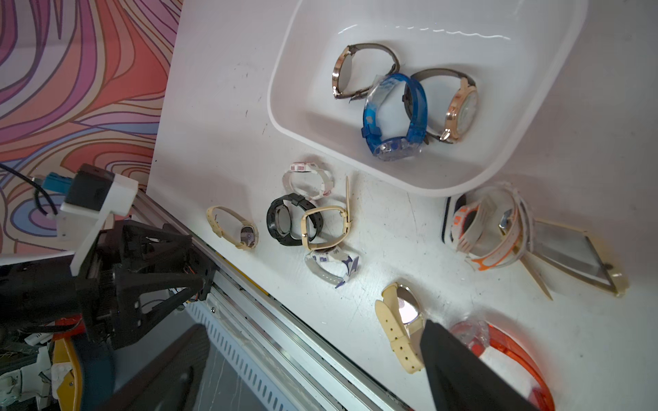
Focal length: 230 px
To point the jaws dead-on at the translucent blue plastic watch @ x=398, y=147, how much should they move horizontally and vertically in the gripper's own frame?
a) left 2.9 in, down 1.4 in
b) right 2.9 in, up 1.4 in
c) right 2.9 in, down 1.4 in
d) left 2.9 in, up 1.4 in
b
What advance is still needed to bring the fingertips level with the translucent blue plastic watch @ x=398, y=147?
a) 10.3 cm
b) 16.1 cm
b
